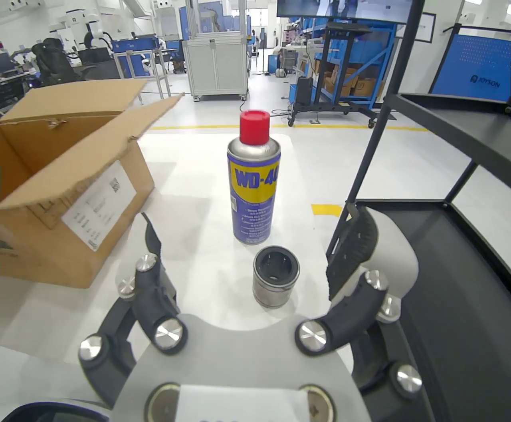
<question>Would a 2.1 centimetres slot accommodate the short metal cylinder at [276, 276] widthwise? Reply YES or NO.</question>
<answer>NO</answer>
<question>Now find how far the red cap at [254, 128] is from the short metal cylinder at [276, 276]. Measure in centimetres.</question>
<answer>16.5 centimetres</answer>
